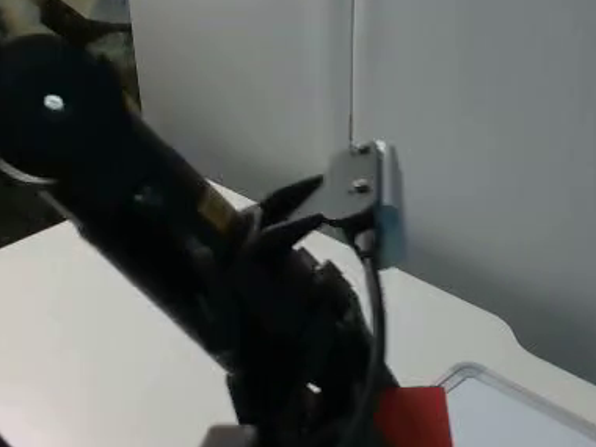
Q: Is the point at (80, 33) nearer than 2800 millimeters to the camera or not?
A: Yes
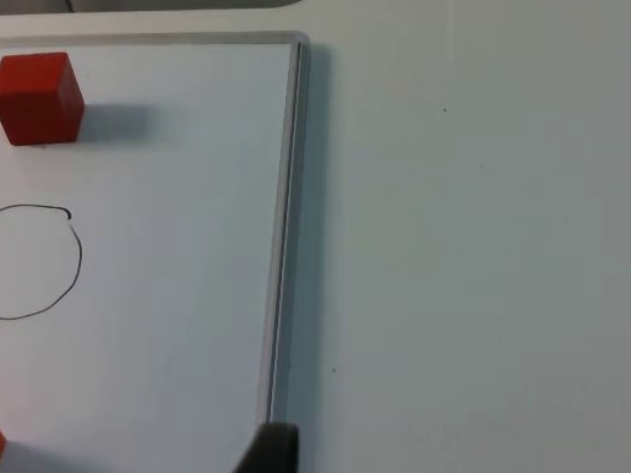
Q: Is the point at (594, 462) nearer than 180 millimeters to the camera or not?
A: No
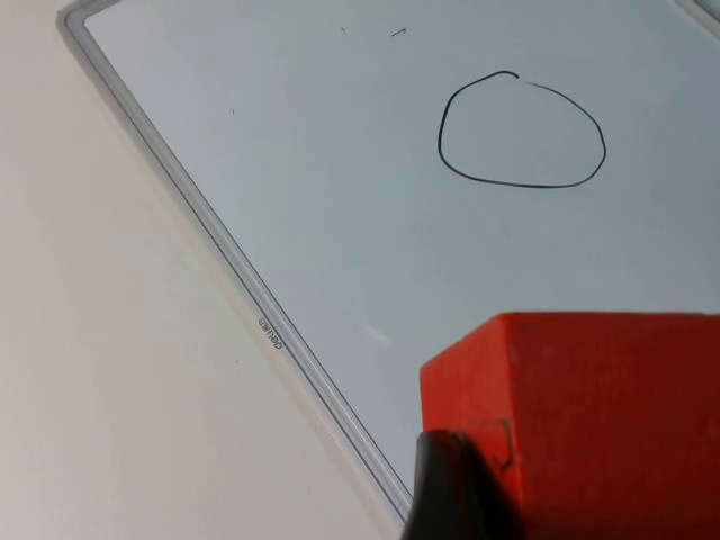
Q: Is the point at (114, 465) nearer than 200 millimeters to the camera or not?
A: No
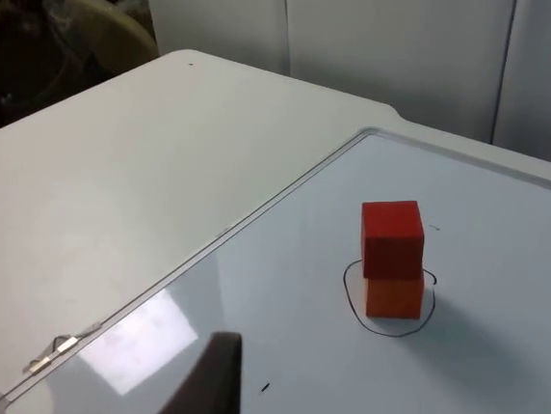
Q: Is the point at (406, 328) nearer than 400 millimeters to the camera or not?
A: No
